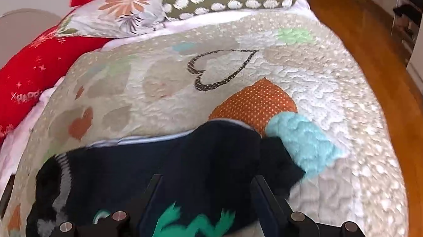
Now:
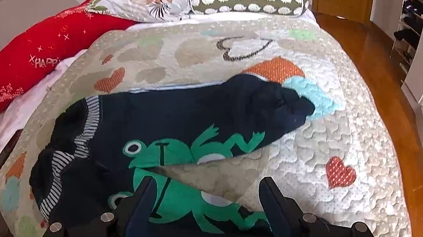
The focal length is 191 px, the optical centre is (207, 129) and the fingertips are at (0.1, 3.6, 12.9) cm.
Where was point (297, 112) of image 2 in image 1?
[281, 180]
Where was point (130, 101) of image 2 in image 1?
[94, 159]
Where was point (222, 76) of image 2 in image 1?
[191, 118]
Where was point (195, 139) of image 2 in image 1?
[157, 220]
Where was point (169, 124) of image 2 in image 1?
[131, 196]
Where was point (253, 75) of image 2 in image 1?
[227, 121]
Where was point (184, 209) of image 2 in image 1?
out of view
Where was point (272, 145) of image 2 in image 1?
[244, 229]
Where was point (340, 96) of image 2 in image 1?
[344, 135]
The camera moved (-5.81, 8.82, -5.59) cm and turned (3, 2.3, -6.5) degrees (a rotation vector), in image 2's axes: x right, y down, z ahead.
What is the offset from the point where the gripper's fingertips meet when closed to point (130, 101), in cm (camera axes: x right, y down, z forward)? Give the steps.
Match in image 1: (94, 159)
Lens distortion: too large to triangulate
Depth ~ 29.9 cm
Right of the camera ~ -12.8 cm
Down from the camera ~ -4.7 cm
From the fingertips = (right, down, depth) - fingertips = (-12.8, -4.7, 29.9) - (0.1, 3.6, 12.9) = (-12.9, -8.3, 17.0) cm
If I closed now, would that point be between the fingertips? no
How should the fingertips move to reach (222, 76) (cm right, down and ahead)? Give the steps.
Match in image 1: (191, 118)
Lens distortion: small
Without the rotation = (191, 118) rotated by (-3, -2.3, 6.5) degrees = (184, 126)
Shift in y = 126 - 76 = 50 px
Pixels from centre = 126 - 129 = -3 px
Depth = (focal length * move down - pixels from centre * move ahead) / shift = (191 * 8.82 - (-3) * (-5.59)) / 50 = (1684.62 - 16.77) / 50 = 1667.85 / 50 = 33.4 cm
Right of the camera ~ 2.7 cm
Down from the camera ~ -9.6 cm
From the fingertips = (right, down, depth) - fingertips = (2.7, -9.6, 33.4) - (0.1, 3.6, 12.9) = (2.6, -13.2, 20.5) cm
If I closed now, would that point be between the fingertips? no
